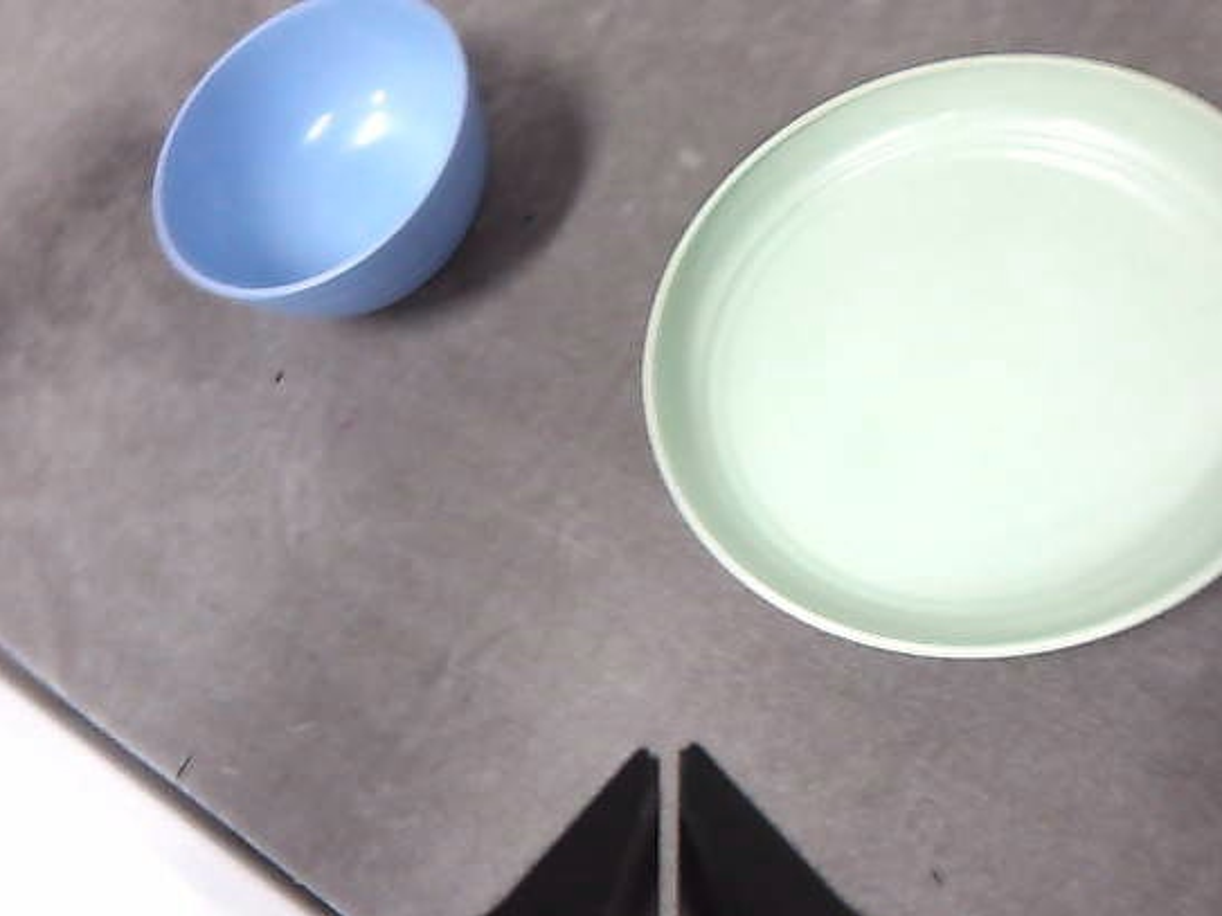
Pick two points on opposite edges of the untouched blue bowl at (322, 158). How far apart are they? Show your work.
Actual size ≈ 13.0 cm
Opposite edges: (160, 157), (484, 157)
Apparent size = 484 - 160 = 324 px
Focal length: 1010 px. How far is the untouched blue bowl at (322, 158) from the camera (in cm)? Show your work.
Depth = focal length × actual size / apparent size = 1010 × 13.0 / 324 = 40.5 cm
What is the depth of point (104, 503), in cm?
42.2
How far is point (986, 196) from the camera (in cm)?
34.5
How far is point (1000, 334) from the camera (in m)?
0.33
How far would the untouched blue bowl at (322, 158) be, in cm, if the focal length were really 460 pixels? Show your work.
Depth = focal length × actual size / apparent size = 460 × 13.0 / 324 = 18.5 cm
